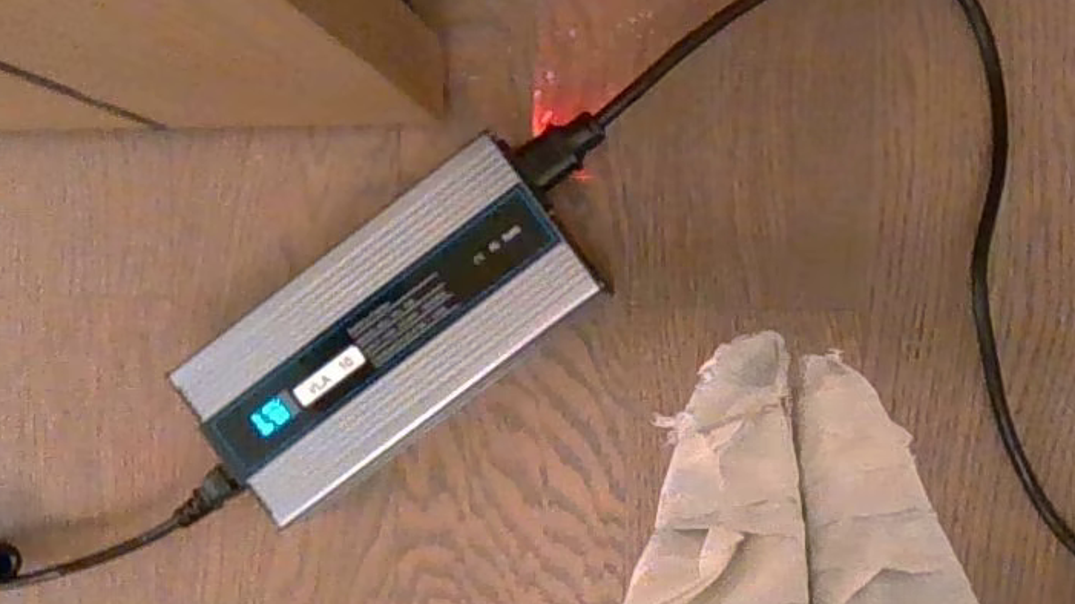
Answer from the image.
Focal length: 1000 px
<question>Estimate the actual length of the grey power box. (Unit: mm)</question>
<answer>212</answer>
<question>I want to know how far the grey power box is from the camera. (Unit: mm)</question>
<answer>508</answer>
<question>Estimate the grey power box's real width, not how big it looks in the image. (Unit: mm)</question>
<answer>102</answer>
